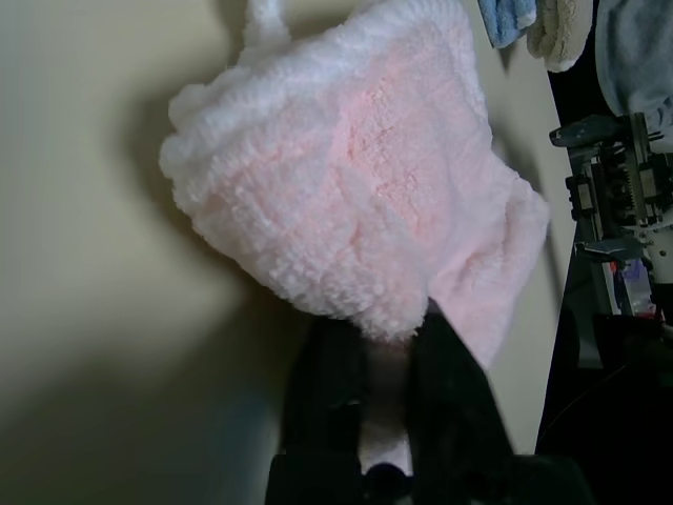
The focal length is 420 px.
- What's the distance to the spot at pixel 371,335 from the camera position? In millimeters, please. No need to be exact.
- In this image, the depth of the spot at pixel 371,335 is roughly 94 millimetres.
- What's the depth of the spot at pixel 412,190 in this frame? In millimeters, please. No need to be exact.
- As far as I can tell, the spot at pixel 412,190 is 122 millimetres from the camera.
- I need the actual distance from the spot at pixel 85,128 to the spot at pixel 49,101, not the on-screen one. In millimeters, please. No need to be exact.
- The distance from the spot at pixel 85,128 to the spot at pixel 49,101 is 8 millimetres.
